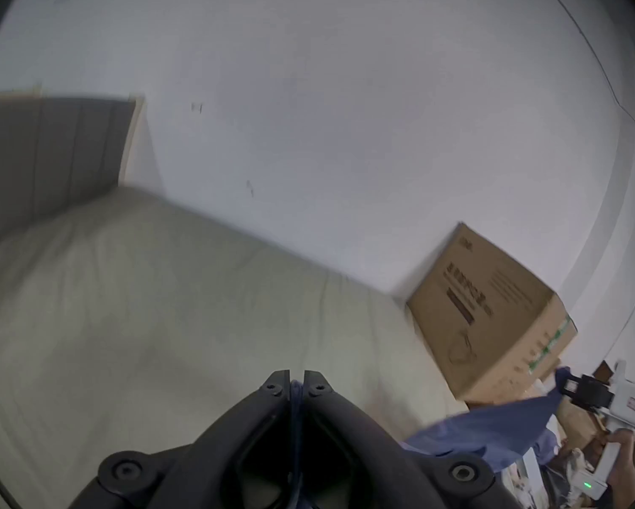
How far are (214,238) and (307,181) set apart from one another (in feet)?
1.363

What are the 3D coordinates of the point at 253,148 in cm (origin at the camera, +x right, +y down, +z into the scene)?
(-23.7, -41.0, 84.2)

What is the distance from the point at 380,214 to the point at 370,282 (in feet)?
1.103

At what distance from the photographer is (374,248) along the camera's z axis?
3.509 feet

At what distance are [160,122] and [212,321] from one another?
83.3cm

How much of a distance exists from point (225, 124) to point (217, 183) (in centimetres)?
23.8

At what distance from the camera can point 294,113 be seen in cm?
80.0

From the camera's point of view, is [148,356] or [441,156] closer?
[148,356]

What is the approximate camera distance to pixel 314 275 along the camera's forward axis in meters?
0.940

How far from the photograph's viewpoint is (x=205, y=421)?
29.4cm

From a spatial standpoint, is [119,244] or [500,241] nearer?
[119,244]

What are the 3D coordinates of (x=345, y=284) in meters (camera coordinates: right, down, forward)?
(0.121, 0.126, 1.011)

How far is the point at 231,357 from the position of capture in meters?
0.434

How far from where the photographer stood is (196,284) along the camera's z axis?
56.1 centimetres

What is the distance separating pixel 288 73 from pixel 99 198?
2.782ft

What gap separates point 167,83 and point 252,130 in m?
0.425

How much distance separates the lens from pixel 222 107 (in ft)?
2.484

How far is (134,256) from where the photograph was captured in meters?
0.514

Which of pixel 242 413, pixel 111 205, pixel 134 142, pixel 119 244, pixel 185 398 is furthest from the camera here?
pixel 134 142

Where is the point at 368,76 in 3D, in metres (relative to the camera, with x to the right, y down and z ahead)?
(0.209, -0.683, 0.753)

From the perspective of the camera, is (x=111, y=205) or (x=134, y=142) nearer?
(x=111, y=205)

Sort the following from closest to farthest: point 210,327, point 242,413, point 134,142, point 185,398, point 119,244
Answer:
point 242,413 < point 185,398 < point 210,327 < point 119,244 < point 134,142

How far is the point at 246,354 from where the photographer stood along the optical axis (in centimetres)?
46.2
